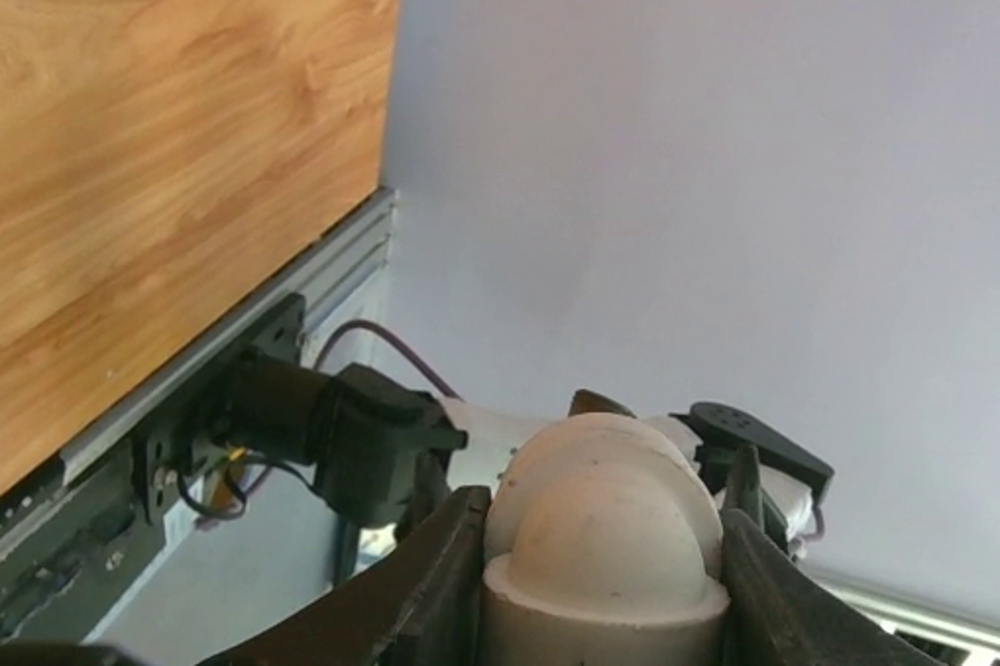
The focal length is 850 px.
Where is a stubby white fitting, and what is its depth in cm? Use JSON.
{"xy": [606, 604], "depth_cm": 10.2}
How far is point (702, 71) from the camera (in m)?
0.700
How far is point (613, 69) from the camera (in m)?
0.709
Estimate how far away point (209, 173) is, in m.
0.448
